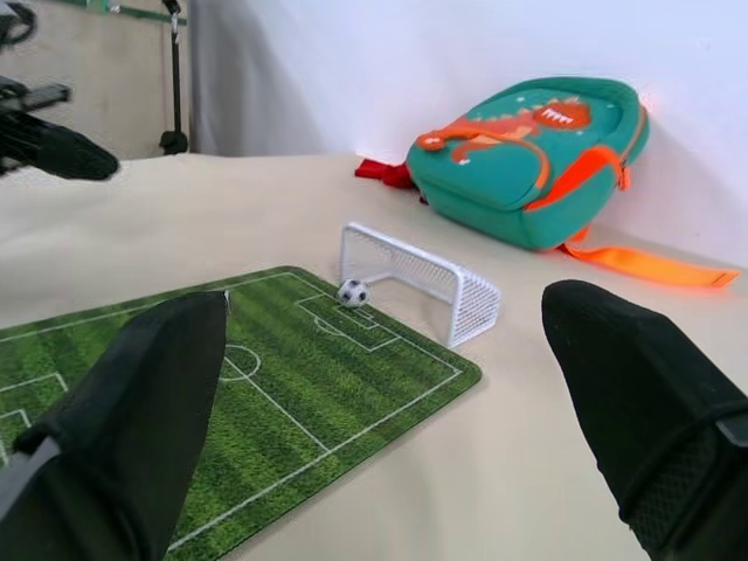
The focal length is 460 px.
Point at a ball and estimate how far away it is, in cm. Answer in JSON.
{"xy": [353, 293], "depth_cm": 34.3}
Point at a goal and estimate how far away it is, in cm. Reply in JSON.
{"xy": [421, 282], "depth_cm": 39.3}
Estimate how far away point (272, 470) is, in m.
0.19
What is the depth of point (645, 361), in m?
0.07
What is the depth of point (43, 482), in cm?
5.0
